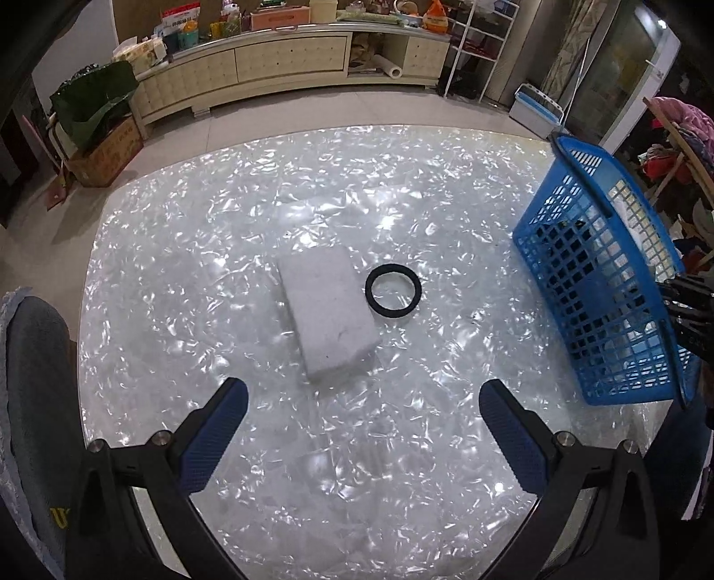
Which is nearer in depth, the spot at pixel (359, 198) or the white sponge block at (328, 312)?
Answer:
The white sponge block at (328, 312)
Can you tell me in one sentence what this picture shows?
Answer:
A gripper's two jaws reach over a shiny, pearly-patterned table holding a white block and a ring, with a basket at the right and a long cabinet in the room behind.
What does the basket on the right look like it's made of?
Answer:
It seems to be made of plastic.
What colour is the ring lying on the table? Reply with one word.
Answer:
Black
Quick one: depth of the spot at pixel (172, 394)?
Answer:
16.8 cm
